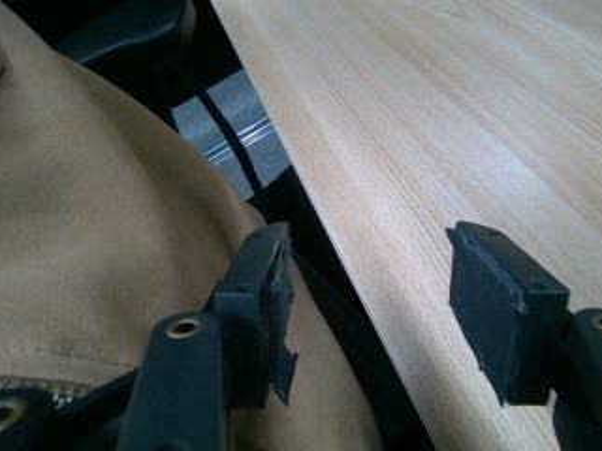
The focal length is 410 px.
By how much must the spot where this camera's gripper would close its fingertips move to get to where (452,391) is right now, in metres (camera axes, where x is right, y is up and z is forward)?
(0.028, -0.045, 0.012)

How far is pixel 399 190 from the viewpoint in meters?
0.17

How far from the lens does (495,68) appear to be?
0.628ft

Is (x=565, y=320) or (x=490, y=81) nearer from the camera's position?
(x=565, y=320)

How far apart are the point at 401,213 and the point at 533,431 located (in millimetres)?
90

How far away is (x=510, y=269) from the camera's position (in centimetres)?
7.2

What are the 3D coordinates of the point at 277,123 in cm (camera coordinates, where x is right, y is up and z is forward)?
(-1.3, 6.0, 24.1)

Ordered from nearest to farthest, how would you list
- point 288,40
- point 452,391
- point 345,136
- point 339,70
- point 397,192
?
point 452,391 → point 397,192 → point 345,136 → point 339,70 → point 288,40

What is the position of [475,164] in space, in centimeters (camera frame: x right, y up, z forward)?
(7.3, 2.6, 16.6)

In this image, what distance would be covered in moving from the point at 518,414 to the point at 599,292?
0.05 meters

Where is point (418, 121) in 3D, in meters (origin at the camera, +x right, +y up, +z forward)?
(0.057, 0.051, 0.194)

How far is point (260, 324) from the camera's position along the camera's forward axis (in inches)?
2.87

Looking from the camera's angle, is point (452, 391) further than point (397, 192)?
No

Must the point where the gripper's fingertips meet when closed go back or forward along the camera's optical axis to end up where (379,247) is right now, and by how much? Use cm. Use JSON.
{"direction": "forward", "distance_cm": 5.3}

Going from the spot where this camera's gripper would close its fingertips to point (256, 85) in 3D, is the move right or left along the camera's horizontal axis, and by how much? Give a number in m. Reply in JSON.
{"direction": "left", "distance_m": 0.047}

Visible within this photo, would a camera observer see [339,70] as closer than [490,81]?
No

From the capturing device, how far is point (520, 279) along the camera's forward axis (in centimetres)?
6.9

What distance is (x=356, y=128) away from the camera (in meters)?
0.21

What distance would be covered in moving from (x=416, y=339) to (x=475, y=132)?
96 millimetres

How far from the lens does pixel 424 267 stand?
15.0cm

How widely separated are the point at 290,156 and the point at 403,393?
130 mm

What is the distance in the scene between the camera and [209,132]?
1391mm

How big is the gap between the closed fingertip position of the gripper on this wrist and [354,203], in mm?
73

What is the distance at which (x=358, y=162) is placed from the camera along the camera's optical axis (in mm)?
195

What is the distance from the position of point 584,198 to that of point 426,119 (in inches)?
3.15

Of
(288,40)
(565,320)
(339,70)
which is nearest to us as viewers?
(565,320)

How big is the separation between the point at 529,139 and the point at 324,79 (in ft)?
0.42
